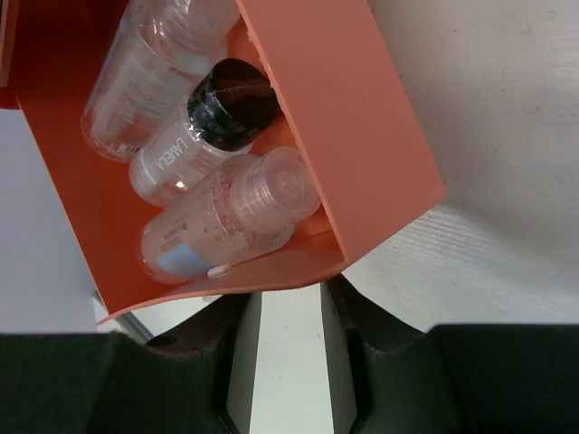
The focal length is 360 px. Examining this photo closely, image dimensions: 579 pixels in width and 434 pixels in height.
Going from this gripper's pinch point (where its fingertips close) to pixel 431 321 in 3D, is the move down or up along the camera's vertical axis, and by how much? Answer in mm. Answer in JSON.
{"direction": "down", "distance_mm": 34}

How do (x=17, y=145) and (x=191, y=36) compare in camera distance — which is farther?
(x=17, y=145)

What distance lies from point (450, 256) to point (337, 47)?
0.129 m

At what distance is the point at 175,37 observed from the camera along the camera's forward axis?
0.505ft

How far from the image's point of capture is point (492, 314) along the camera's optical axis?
0.572 feet

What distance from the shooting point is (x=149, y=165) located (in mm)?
171

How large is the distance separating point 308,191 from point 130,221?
132mm

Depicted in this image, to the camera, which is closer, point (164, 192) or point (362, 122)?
point (362, 122)

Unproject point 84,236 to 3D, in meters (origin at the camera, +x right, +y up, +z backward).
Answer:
(-0.119, -0.010, -0.200)

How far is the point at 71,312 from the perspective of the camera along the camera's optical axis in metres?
0.649

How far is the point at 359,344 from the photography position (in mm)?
70

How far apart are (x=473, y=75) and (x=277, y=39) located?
113mm

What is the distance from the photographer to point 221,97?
13.4cm

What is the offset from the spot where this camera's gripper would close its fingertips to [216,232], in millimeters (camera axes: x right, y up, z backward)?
(-31, 18, -3)

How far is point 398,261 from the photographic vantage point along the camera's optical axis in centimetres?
20.6

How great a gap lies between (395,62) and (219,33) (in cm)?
9.0

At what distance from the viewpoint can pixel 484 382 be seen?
31mm

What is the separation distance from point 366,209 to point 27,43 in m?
0.217

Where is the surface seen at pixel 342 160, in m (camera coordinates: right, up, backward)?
(0.013, 0.015, -0.093)

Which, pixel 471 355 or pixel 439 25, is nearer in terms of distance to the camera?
pixel 471 355

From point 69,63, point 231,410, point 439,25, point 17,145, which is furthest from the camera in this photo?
point 17,145

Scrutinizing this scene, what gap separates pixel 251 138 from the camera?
5.80 inches

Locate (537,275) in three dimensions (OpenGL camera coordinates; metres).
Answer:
(0.109, -0.025, -0.158)

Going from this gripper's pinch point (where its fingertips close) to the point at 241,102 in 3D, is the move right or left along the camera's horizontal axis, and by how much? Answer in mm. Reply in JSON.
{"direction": "left", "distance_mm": 18}

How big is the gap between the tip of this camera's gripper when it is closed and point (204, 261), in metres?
0.042

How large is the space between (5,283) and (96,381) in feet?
2.284

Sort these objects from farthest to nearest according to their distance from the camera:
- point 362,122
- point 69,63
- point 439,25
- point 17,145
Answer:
point 17,145 > point 69,63 > point 439,25 > point 362,122
